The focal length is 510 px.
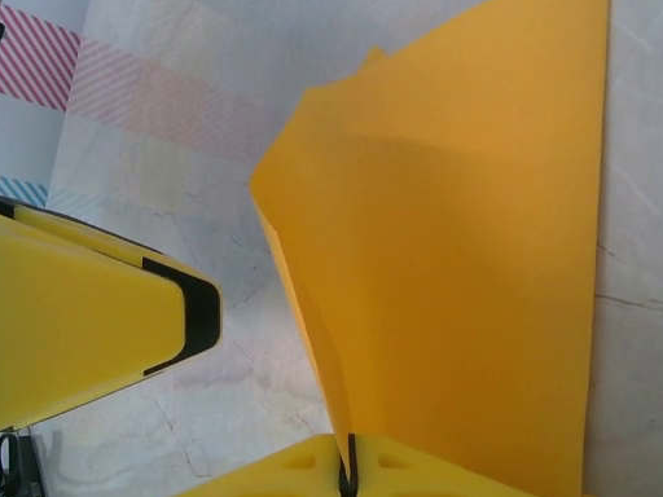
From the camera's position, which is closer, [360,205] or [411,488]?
[411,488]

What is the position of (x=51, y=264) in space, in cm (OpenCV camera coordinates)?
(-4.8, 0.3, 8.7)

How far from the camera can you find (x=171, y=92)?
0.939 feet

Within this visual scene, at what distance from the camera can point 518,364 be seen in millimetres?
97

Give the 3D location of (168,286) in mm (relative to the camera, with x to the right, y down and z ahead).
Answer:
(-32, 8, 101)

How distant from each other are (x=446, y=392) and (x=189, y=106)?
208 millimetres

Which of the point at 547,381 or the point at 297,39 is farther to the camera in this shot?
the point at 297,39

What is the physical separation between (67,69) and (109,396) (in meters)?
0.436

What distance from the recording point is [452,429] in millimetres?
106

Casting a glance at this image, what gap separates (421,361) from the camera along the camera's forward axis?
0.377ft

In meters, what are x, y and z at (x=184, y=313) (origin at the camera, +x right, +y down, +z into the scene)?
(-0.030, 0.013, 0.103)

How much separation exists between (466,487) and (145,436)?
0.691 feet

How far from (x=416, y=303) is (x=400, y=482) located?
54 mm

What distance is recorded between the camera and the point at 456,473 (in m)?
0.072

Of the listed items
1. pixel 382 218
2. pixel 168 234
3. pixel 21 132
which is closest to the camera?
pixel 382 218

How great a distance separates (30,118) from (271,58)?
48.4 cm

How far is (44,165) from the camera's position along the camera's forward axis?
0.585 meters

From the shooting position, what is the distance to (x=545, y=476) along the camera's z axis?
89 millimetres

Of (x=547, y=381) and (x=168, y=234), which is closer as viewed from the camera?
(x=547, y=381)

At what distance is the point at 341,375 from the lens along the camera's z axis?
13.5 centimetres

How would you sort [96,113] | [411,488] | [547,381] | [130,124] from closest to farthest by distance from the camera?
1. [411,488]
2. [547,381]
3. [130,124]
4. [96,113]

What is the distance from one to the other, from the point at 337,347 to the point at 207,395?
0.274 ft

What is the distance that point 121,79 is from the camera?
0.380 meters
